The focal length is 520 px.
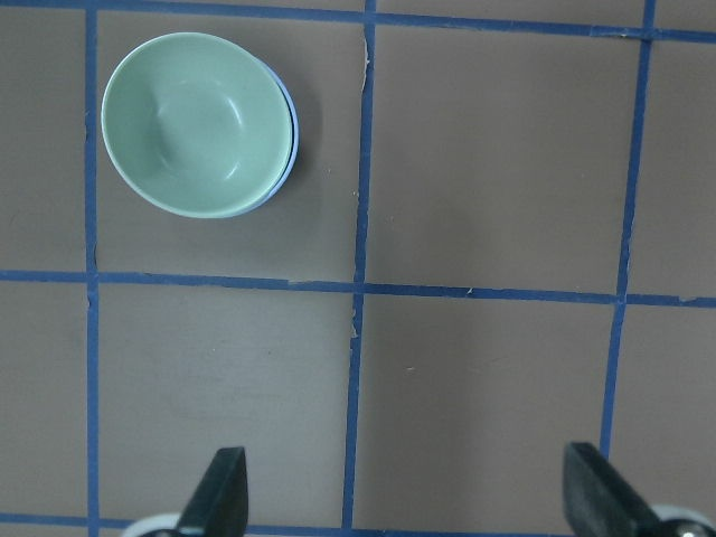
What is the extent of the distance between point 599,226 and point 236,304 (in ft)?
1.113

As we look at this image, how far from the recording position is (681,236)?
0.476 m

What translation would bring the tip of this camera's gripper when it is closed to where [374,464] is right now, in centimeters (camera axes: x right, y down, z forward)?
(0.0, 12.7, 33.3)

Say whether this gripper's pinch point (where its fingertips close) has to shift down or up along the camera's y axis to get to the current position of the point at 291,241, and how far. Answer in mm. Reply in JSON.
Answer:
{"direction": "up", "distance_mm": 84}

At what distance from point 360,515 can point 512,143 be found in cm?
37.6

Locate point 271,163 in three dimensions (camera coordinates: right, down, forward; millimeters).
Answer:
(-73, -88, 425)

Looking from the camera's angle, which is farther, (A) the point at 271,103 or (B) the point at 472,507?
(B) the point at 472,507

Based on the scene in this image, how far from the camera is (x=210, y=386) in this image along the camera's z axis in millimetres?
483

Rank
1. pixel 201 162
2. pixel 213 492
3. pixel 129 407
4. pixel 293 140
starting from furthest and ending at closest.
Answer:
pixel 129 407, pixel 201 162, pixel 293 140, pixel 213 492

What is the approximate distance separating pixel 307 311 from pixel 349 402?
9.5 centimetres

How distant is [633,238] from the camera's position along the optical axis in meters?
0.476

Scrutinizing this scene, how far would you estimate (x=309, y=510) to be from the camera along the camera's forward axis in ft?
1.631

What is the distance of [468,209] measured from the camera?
47.1 centimetres

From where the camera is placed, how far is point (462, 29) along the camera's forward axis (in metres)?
0.455

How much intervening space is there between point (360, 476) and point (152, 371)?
218 millimetres

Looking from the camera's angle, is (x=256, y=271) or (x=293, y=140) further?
(x=256, y=271)

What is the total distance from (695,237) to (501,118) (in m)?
0.211

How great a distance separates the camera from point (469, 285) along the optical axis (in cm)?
47.8

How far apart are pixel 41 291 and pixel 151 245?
0.359 ft

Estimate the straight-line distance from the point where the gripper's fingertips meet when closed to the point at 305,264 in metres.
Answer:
0.326

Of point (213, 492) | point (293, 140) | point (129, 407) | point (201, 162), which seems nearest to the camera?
point (213, 492)

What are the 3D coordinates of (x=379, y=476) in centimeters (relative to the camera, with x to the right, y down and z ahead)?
(1.8, 19.6, 49.4)

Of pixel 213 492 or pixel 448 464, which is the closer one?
pixel 213 492

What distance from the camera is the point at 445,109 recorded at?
0.462 m

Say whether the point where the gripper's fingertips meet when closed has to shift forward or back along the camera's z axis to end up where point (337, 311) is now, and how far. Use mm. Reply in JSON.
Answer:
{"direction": "forward", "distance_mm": 318}

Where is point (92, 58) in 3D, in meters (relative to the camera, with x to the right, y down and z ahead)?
(-0.236, -0.186, 0.455)

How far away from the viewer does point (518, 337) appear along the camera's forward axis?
1.584ft
